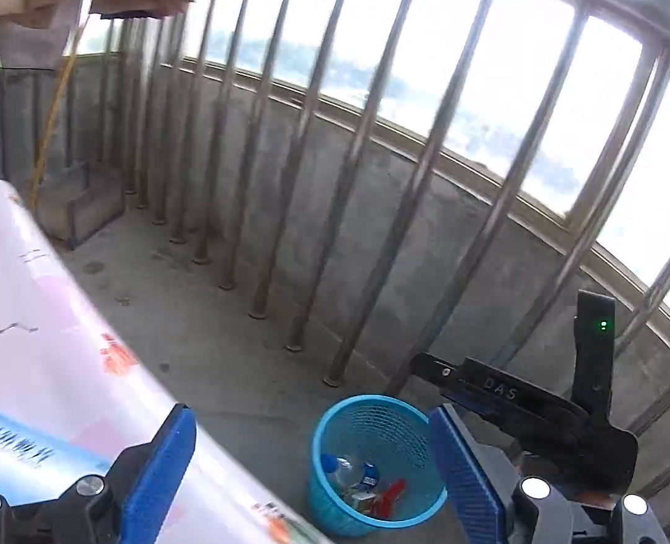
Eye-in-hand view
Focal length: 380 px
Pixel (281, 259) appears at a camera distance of one hundred nine centimetres.
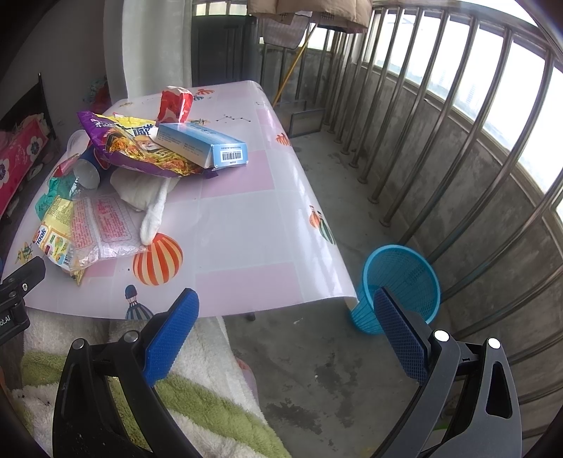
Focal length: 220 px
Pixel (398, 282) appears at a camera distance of sixty-five centimetres.
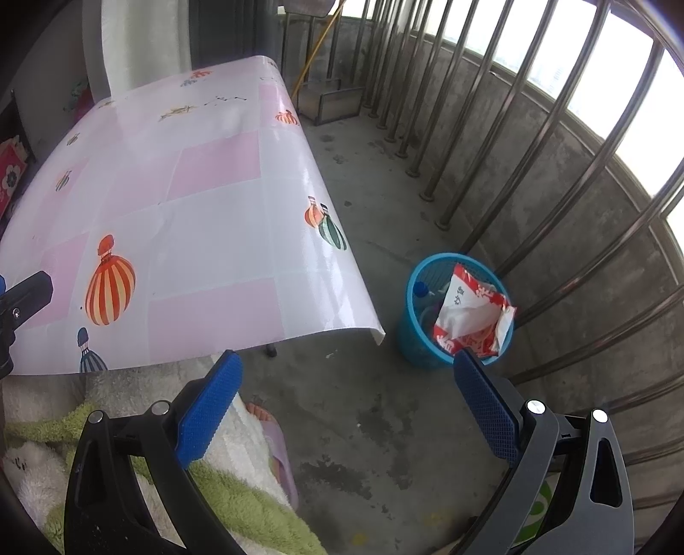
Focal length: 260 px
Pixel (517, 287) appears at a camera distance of seventy-two centimetres.
